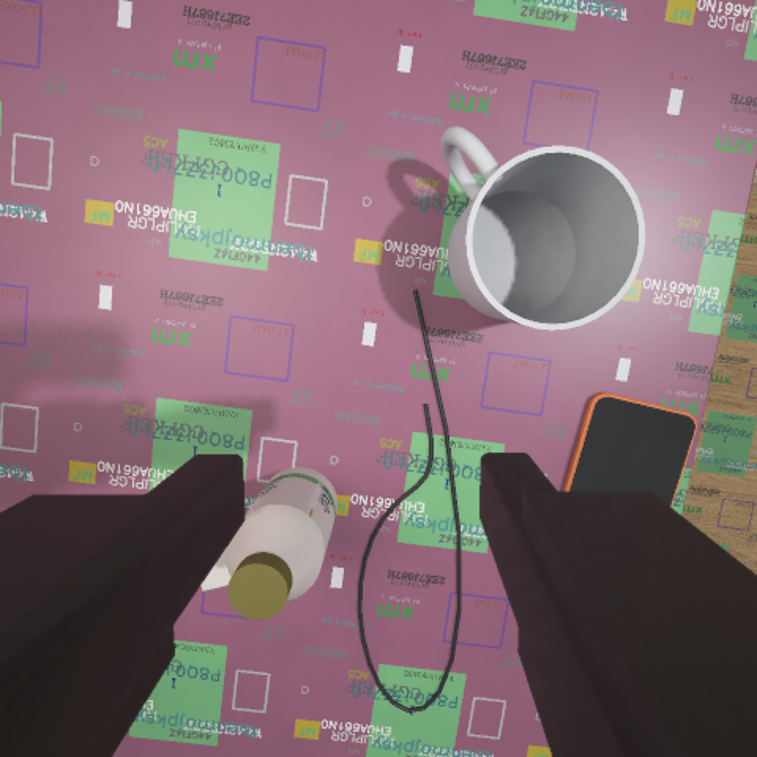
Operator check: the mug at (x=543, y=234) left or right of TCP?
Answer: right
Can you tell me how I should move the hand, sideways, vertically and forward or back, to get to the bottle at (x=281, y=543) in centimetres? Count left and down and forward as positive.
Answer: 5.3, 8.0, 14.5
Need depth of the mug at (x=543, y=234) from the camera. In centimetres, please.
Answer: 38.7
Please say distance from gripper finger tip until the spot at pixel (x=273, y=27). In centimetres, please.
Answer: 33.7
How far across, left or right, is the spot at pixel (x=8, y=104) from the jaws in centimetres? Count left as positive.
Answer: 23.9
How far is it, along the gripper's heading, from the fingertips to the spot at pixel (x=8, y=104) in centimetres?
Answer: 24.8
